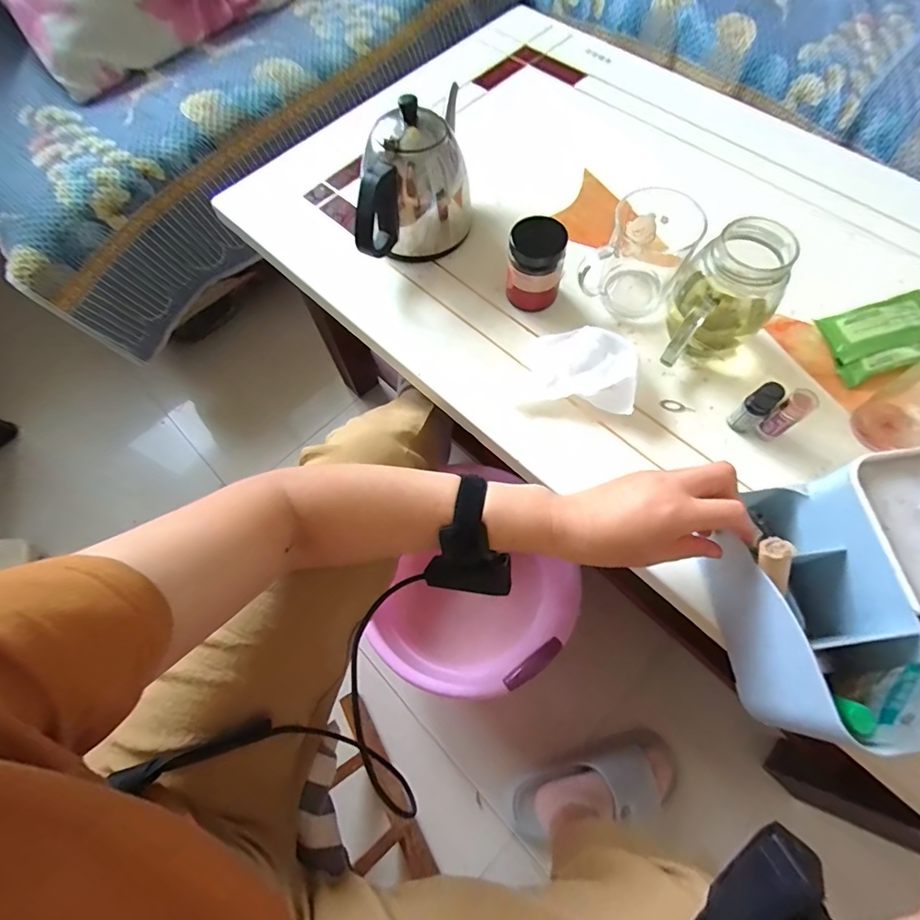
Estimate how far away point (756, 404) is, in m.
0.431
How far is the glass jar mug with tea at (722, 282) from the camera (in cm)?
45.5
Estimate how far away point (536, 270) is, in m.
0.478
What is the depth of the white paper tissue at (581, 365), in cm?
48.0
